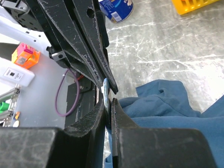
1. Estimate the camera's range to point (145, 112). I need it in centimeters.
30.6 cm.
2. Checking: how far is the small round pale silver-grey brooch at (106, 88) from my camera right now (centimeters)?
14.0 cm.
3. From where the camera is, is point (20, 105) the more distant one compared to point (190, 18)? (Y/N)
Y.
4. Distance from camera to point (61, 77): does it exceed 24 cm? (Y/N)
Y.
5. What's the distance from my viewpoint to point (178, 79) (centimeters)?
33.5 cm.
